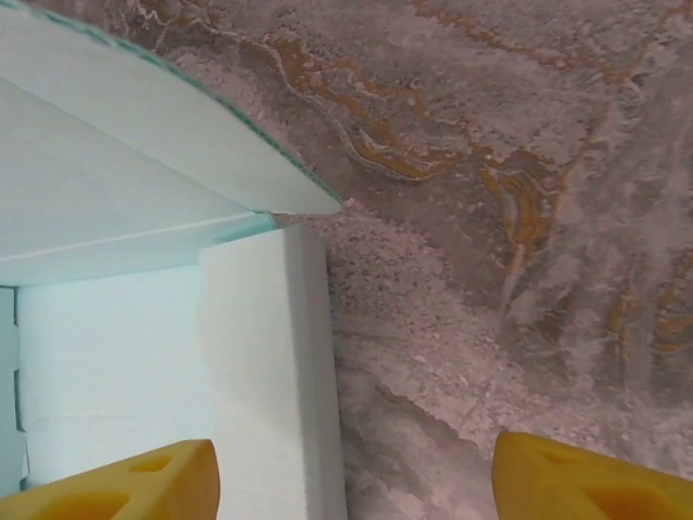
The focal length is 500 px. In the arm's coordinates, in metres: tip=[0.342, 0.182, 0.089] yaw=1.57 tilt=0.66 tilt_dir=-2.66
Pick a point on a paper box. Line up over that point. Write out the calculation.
Paper box: pixel (133, 349)
Going straight down, the gripper lands at: (429, 409)
Gap right in the image ≈ -0.116 m
Gap up in the image ≈ 0.021 m
Image right, in the arm's axes = (cos(yaw), sin(yaw)) = (cos(1.57), sin(1.57)) = (0.001, 1.000)
Image up, in the arm's axes = (-sin(yaw), cos(yaw)) = (-1.000, 0.001)
Move = gap right * image right + gap up * image up = -0.116 * (0.001, 1.000) + 0.021 * (-1.000, 0.001) = (-0.021, -0.116) m
New position = tip + move = (0.342, 0.182) + (-0.021, -0.116) = (0.321, 0.066) m
Length of the move = sqrt((-0.021)^2 + (-0.116)^2) = 0.118 m
Lined up to begin with (within 0.02 m)? 0.118 >= 0.02, so no
